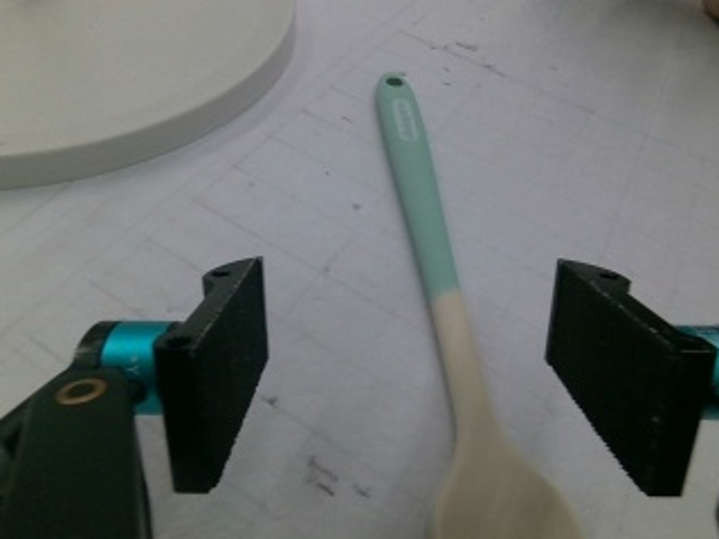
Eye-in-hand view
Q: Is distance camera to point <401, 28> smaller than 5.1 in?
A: no
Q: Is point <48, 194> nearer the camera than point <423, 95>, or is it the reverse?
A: point <48, 194>
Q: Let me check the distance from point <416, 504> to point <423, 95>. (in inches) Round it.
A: 6
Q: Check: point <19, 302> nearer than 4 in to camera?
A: no
